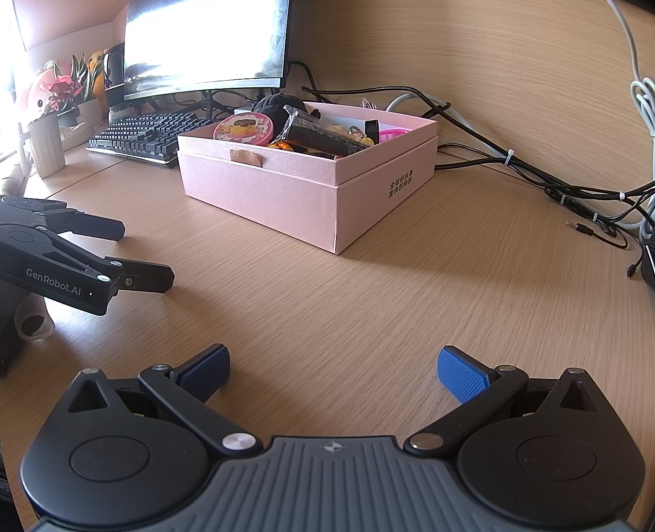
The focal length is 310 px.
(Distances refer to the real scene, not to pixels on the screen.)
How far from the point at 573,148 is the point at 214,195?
416mm

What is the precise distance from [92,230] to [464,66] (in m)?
0.470

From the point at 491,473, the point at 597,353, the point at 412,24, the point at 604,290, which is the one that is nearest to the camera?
the point at 491,473

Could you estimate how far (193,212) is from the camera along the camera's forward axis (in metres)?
0.284

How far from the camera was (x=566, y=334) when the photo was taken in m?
0.159

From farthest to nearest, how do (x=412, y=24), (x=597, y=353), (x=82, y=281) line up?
(x=412, y=24) > (x=597, y=353) > (x=82, y=281)

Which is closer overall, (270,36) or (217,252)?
(217,252)

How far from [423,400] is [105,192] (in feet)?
1.450

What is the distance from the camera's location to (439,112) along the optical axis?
0.341 m

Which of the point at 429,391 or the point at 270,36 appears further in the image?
the point at 270,36

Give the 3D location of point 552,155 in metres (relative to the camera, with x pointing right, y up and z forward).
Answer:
(0.283, 0.141, 0.311)

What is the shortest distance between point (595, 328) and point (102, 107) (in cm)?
156.2

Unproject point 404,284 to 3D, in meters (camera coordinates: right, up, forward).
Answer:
(0.049, -0.012, 0.201)

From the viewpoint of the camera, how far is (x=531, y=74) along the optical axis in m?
0.282

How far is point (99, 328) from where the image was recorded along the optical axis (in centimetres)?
16.7

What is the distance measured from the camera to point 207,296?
192 millimetres

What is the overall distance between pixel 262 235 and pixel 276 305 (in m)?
0.080

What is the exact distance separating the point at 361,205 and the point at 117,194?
0.321 meters

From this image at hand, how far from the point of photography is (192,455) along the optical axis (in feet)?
0.154

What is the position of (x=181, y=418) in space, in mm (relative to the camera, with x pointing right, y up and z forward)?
(-33, -34, 60)

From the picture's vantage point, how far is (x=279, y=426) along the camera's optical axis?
127mm

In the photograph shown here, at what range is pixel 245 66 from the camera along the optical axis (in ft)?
1.421
